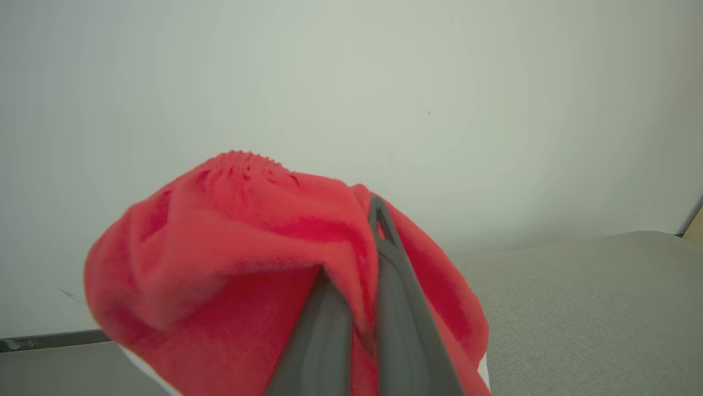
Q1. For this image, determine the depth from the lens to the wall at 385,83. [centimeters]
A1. 57.5 centimeters

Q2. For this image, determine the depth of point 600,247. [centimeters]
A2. 55.1 centimeters

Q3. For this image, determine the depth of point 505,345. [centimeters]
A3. 36.7 centimeters

